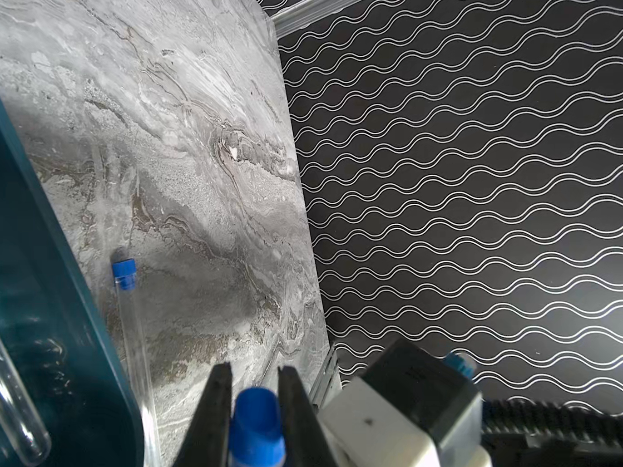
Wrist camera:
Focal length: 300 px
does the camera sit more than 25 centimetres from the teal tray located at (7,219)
no

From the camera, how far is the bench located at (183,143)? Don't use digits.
thirty centimetres

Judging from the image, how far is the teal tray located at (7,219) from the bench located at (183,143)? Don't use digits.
twenty-one centimetres

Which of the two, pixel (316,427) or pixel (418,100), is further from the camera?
pixel (418,100)

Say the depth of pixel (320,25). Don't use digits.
seventy centimetres

